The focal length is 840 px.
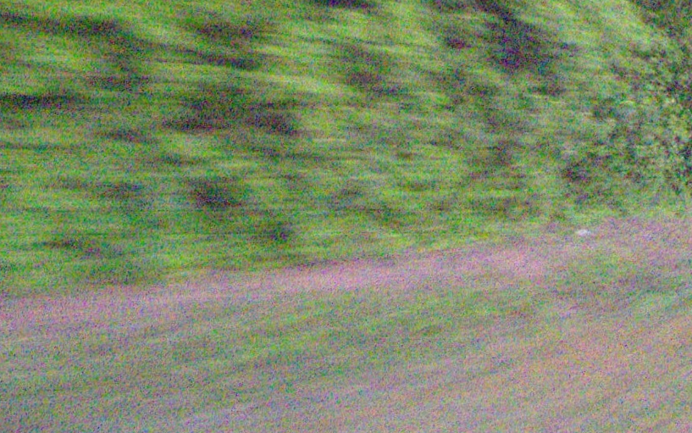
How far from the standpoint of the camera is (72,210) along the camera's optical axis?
674 cm

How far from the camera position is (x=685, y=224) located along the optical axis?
12651mm

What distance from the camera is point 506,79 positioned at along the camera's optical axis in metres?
9.71

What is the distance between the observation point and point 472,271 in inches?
338

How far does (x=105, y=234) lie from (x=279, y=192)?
1489 millimetres

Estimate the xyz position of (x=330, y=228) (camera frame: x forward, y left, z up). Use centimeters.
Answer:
(831, 13, -11)

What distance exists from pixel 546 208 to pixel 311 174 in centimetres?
462

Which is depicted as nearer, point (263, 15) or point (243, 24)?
point (263, 15)

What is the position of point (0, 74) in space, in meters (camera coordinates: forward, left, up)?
(5.98, 2.37, 0.96)

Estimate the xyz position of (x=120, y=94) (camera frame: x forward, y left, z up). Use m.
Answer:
(6.47, 1.68, 0.89)

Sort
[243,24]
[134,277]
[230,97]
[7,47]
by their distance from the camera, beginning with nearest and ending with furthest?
1. [7,47]
2. [134,277]
3. [230,97]
4. [243,24]

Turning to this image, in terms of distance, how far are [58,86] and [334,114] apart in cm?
287

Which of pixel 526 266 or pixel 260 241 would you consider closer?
pixel 260 241

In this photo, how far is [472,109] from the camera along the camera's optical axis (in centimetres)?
979

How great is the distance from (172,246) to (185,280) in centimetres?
35

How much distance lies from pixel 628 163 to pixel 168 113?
8.09 meters

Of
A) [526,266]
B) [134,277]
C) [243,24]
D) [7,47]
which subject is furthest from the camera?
[526,266]

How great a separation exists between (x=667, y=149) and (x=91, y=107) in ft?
39.6

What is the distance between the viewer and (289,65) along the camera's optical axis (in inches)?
265

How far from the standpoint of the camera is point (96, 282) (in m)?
6.81

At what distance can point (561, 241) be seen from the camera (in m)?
10.1

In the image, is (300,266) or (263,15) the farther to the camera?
(300,266)

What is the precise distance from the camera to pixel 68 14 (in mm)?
5714
